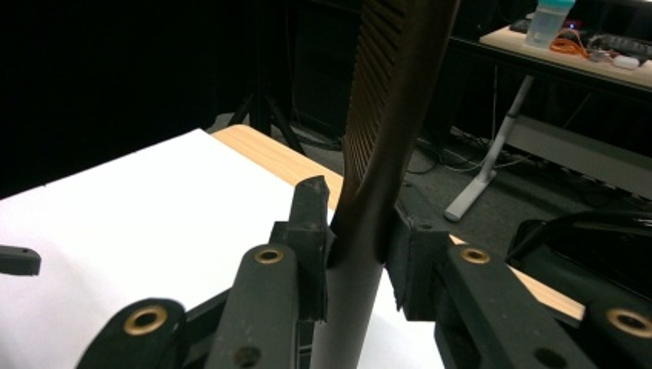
* **the point at (22, 200) distance from lens (cm):** 42.9
* **handle pixel:** (349, 306)
* **the point at (283, 86) z distance from camera (cm):** 181.8
